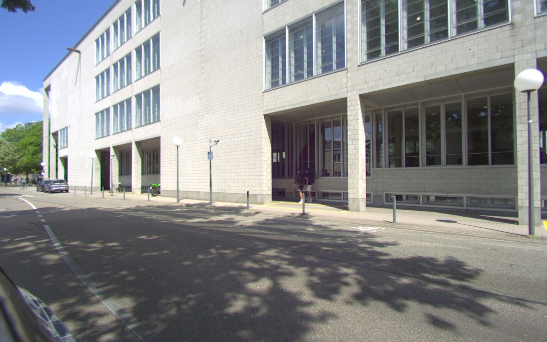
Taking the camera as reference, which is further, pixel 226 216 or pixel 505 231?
pixel 226 216

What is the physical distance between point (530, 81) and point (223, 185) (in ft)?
47.0

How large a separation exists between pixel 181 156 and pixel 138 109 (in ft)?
30.7

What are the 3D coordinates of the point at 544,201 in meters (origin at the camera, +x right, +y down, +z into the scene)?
(7.79, 0.88, 8.04)

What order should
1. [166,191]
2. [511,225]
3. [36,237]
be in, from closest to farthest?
1. [36,237]
2. [511,225]
3. [166,191]

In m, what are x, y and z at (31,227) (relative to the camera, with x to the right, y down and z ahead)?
(-7.46, 1.76, 8.91)

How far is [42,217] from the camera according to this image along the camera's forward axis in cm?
1181

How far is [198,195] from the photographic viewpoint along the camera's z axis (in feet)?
62.9

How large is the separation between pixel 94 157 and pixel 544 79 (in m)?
32.1

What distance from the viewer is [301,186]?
1536cm

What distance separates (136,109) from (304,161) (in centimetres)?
1728

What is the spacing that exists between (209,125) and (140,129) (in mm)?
10230

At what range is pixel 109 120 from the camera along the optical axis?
31489 millimetres

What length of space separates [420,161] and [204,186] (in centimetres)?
1264

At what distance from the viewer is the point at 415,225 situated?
28.2 ft

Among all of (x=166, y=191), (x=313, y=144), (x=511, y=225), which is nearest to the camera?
(x=511, y=225)

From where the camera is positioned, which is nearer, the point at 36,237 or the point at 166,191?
the point at 36,237

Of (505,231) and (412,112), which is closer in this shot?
(505,231)

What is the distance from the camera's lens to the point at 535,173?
6.74 m

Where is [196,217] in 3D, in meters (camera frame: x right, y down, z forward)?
(-2.78, 1.76, 10.82)

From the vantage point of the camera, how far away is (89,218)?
10886 millimetres

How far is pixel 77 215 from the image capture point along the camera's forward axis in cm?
1243

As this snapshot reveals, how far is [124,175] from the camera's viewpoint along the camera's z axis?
34.0 meters
